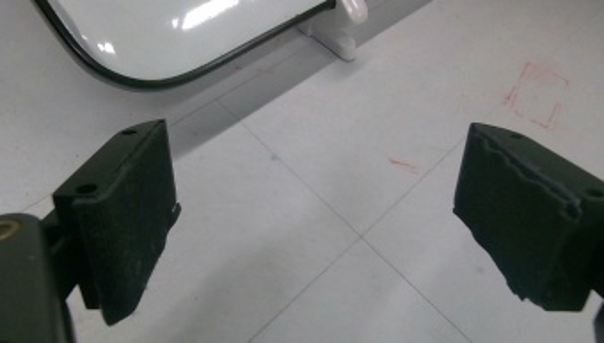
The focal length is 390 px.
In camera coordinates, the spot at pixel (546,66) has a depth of 225 mm.
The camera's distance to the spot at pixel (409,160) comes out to 176 mm.
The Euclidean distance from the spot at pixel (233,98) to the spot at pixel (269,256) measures 81 mm.
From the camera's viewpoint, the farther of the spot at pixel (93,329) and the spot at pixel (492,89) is the spot at pixel (492,89).
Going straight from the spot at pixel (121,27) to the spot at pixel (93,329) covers 103 mm.
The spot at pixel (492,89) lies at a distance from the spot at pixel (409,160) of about 74 mm.
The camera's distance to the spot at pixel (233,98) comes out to 184 mm.
